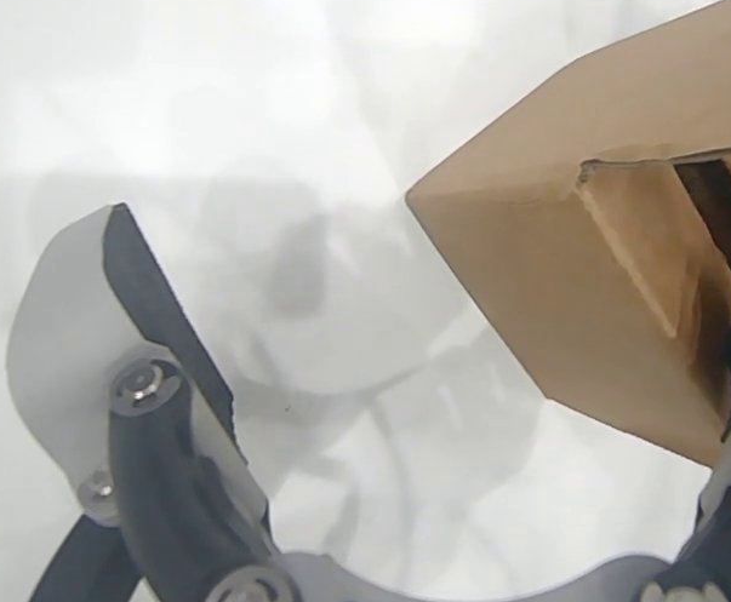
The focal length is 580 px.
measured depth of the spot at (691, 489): 20 centimetres
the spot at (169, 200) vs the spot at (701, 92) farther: the spot at (169, 200)
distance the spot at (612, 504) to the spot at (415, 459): 8 centimetres
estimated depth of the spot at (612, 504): 19 centimetres
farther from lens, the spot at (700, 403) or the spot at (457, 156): the spot at (457, 156)
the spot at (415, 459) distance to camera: 17 centimetres
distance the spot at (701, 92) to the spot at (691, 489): 17 centimetres
